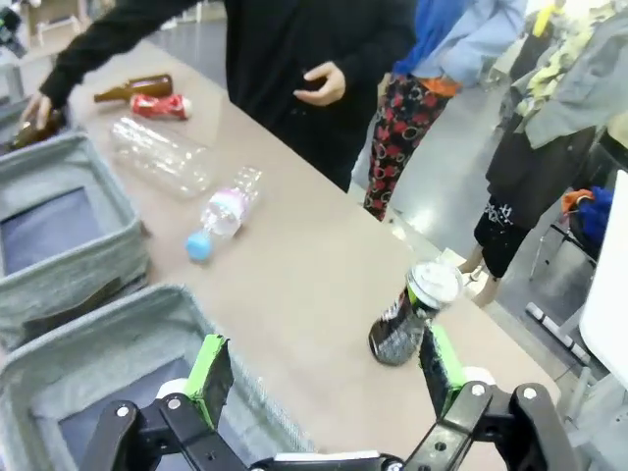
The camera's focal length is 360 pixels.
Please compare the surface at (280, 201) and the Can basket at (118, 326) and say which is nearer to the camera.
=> Can basket at (118, 326)
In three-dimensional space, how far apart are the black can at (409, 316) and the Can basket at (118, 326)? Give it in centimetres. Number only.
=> 28.4
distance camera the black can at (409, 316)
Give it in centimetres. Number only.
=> 33.2
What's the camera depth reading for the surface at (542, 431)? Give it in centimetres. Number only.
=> 7.4
